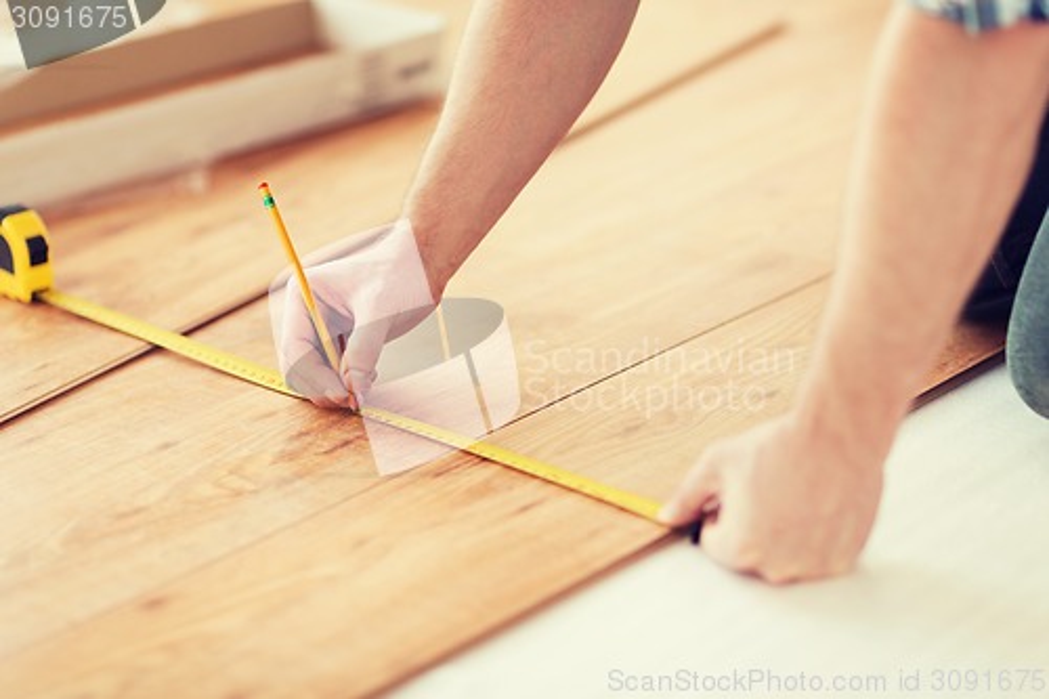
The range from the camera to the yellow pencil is 1.5 metres.
